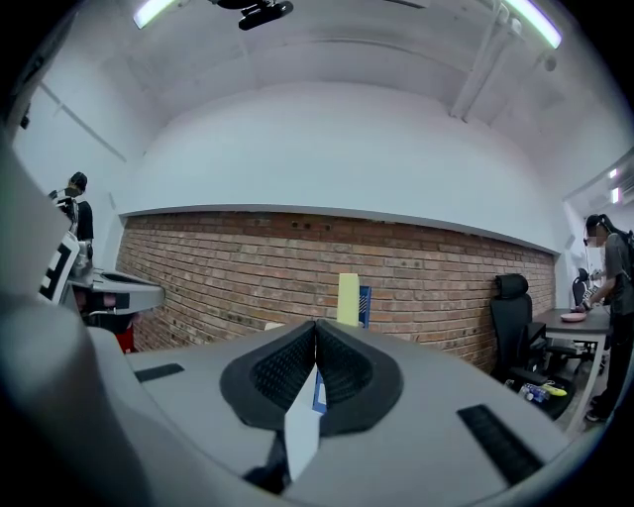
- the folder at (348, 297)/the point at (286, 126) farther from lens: point at (286, 126)
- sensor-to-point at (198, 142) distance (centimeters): 96.3
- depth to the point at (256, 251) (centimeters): 83.5
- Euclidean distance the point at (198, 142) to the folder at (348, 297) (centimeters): 171.2
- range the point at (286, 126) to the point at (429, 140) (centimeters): 108.4
